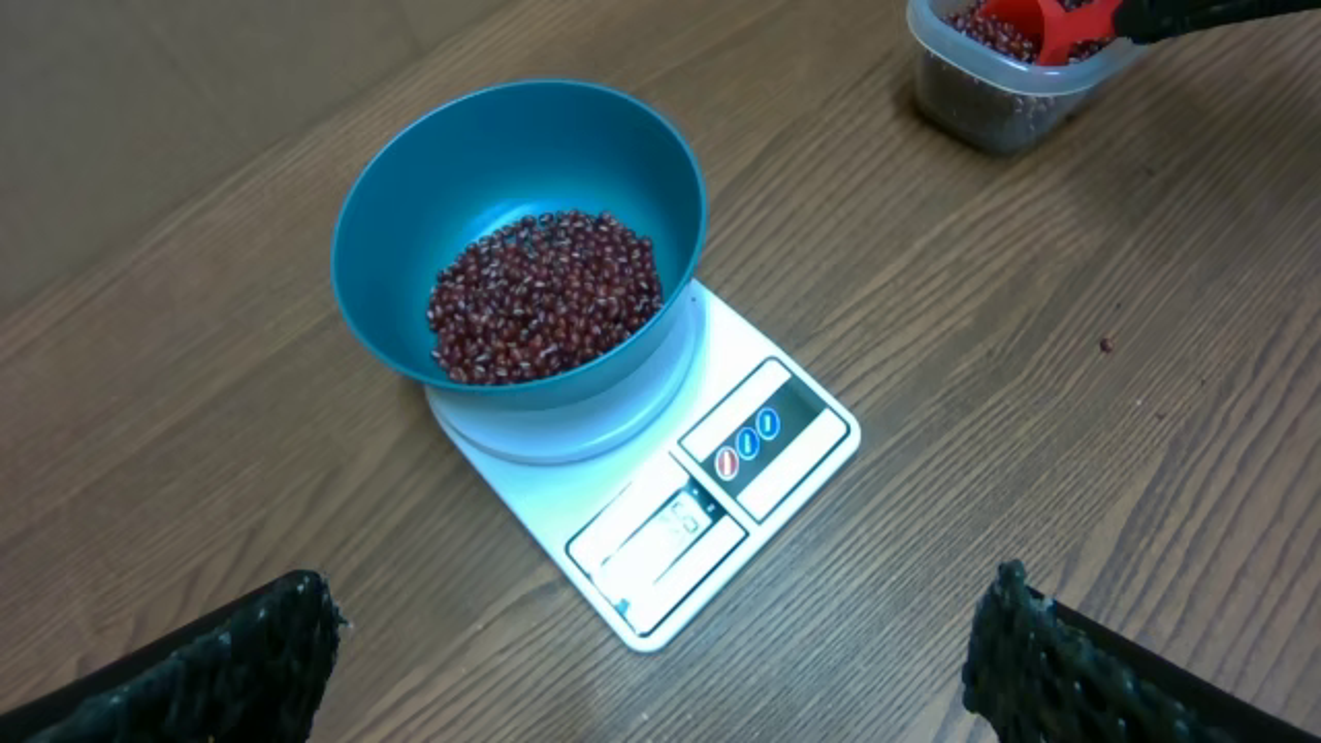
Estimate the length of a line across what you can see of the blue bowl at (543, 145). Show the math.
Real span: about 16.2 cm
Edges: (350, 193), (687, 281)
Span in the image = sqrt((687 - 350)^2 + (281 - 193)^2) = 348 px
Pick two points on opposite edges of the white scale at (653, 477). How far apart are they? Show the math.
Real span: about 15.0 cm
Edges: (531, 532), (742, 321)
Span in the image = sqrt((742 - 531)^2 + (532 - 321)^2) = 298 px
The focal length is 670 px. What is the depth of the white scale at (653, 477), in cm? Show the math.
Depth = focal length * real span / span in the image = 670 * 15.0 / 298 = 33.7 cm
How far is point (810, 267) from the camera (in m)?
0.391
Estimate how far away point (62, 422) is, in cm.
39.3
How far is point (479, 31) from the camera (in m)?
0.517
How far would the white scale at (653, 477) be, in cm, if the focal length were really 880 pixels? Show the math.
Depth = focal length * real span / span in the image = 880 * 15.0 / 298 = 44.3 cm
